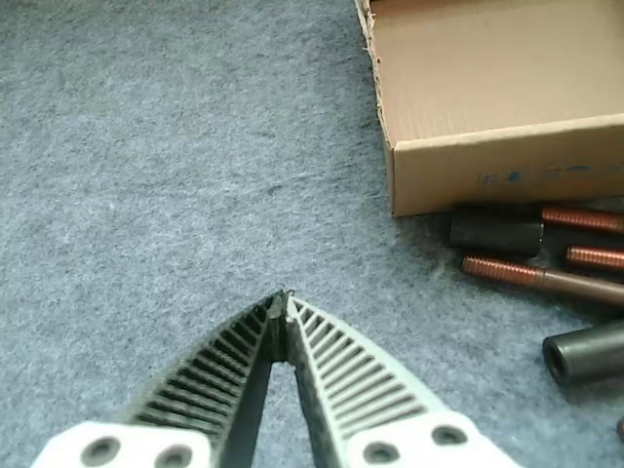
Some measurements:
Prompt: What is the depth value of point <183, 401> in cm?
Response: 8.8 cm

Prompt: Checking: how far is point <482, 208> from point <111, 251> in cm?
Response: 17.7 cm

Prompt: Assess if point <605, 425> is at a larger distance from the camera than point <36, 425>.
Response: No

